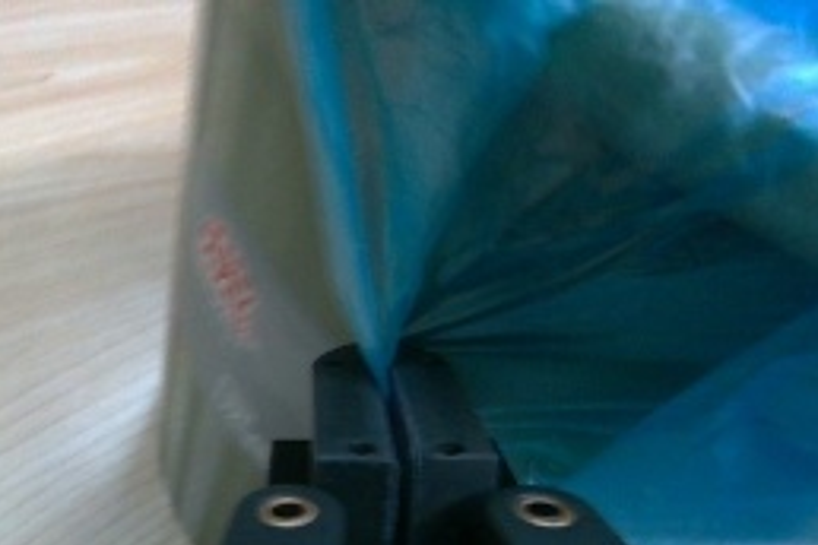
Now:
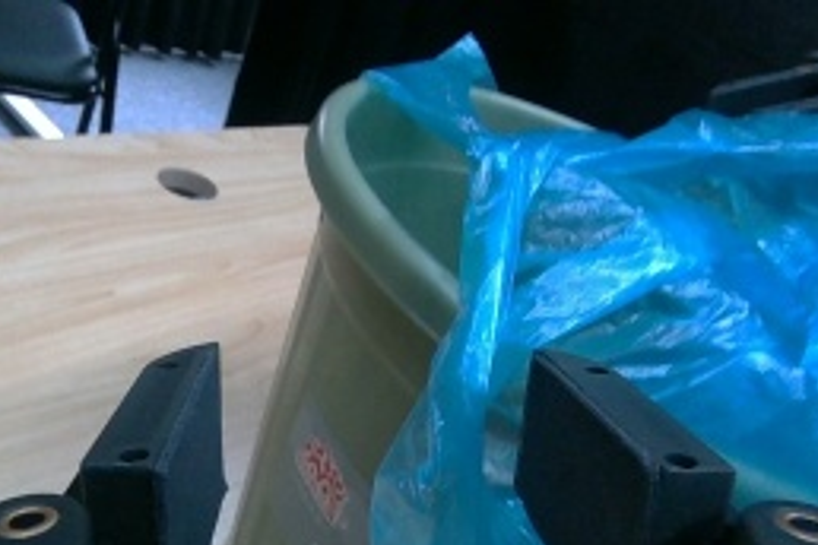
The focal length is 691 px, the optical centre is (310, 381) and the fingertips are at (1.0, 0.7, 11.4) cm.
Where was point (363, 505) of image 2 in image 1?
[274, 310]
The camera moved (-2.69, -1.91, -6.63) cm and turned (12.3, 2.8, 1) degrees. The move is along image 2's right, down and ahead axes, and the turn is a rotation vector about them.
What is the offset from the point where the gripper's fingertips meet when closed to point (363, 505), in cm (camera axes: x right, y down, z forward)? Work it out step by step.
In image 1: (274, 310)
Lens distortion: small
Corrected for the turn = (274, 310) rotated by (-12.3, -2.8, -1) degrees = (240, 460)
Parallax in x = 240 − 363 = -123 px
Pixels from centre = 240 − 310 = -70 px
Depth = (focal length × move right − pixels from centre × move ahead) ÷ parallax = (691 × (-2.69) − (-70) × (-6.63)) ÷ (-123) = (-1858.79 − 464.1) ÷ (-123) = -2322.89 ÷ (-123) = 18.9 cm
Right of the camera = (x − centre x) × depth ÷ focal length = (363 − 310) × 18.9 ÷ 691 = 1.4 cm
Down from the camera = (y − centre y) × depth ÷ focal length = (505 − 381) × 18.9 ÷ 691 = 3.4 cm
From the fingertips = (right, down, depth) − fingertips = (1.4, 3.4, 18.9) − (1.0, 0.7, 11.4) = (0.4, 2.7, 7.5) cm
Between the fingers? no
